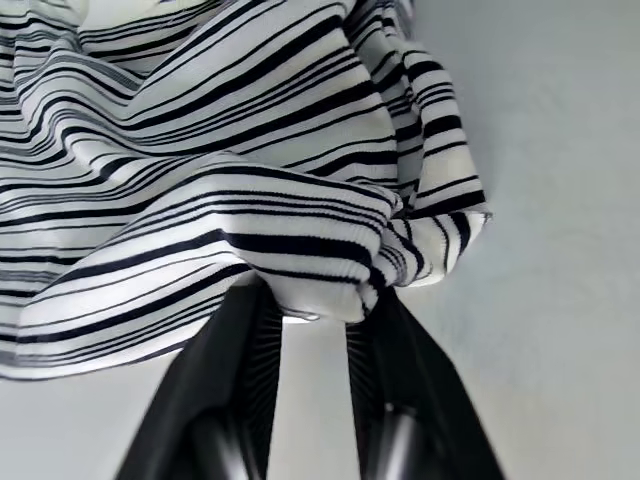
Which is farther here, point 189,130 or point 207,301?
point 189,130

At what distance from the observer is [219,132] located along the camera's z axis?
14.7 centimetres

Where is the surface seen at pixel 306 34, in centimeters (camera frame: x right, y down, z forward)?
(-0.7, -9.7, 13.2)

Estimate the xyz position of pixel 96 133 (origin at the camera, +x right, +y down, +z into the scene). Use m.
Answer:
(-0.120, -0.065, 0.160)

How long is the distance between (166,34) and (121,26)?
1.28 inches

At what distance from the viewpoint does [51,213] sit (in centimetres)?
15.7

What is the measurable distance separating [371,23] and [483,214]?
0.098 meters

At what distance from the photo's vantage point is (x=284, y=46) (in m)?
0.136

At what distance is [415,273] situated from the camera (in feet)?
0.334

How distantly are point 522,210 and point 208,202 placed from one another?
121mm

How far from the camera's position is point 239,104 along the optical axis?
14.6 cm

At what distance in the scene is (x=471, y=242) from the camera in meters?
0.125

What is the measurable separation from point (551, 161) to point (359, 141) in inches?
3.16

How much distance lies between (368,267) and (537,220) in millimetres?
95

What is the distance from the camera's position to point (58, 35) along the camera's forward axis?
189 mm

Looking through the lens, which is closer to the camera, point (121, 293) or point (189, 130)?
point (121, 293)

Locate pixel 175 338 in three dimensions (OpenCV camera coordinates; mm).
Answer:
(-51, 28, 105)

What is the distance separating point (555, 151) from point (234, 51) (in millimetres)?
150

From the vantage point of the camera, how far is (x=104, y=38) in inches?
7.01

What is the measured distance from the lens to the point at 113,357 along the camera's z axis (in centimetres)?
11.1

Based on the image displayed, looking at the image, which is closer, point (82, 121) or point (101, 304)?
point (101, 304)
